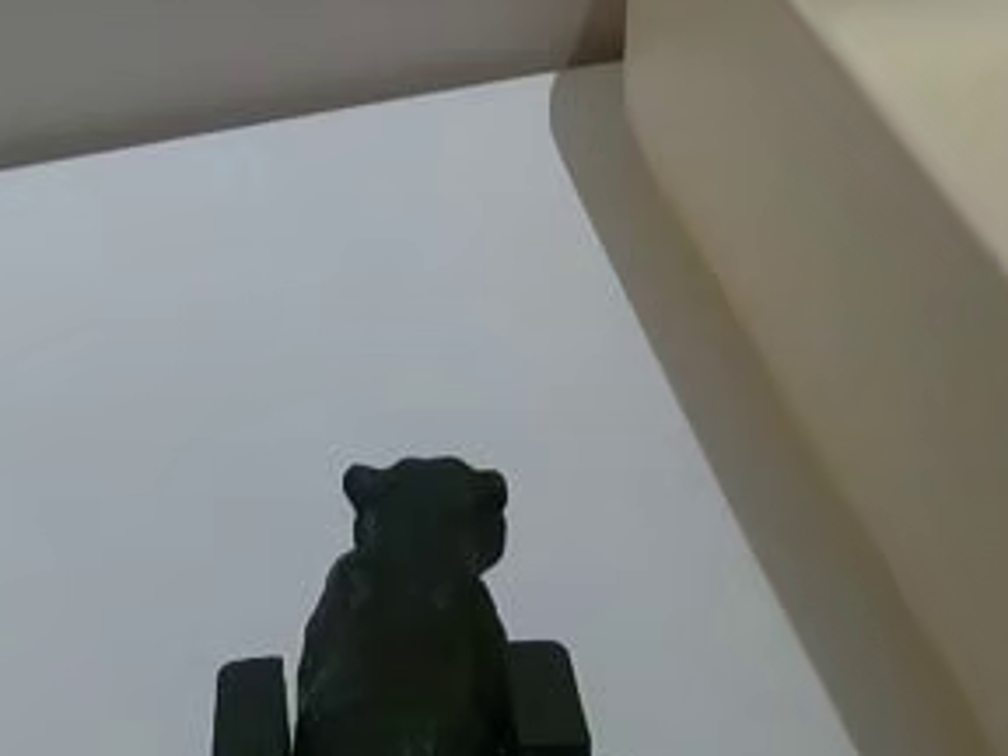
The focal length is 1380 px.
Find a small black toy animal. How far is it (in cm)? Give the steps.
Position in the image: (400, 687)
Opposite edges: (299, 728), (505, 719)
Size in pixels = sqrt((505 - 299)^2 + (728 - 719)^2) = 206 px
Physical size ≈ 2.4 cm
Distance from the camera = focal length * physical size / size in pixels = 1380 * 2.4 / 206 = 16.1 cm
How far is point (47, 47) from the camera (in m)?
0.277
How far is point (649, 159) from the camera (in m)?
0.263
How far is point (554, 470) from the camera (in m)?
0.230
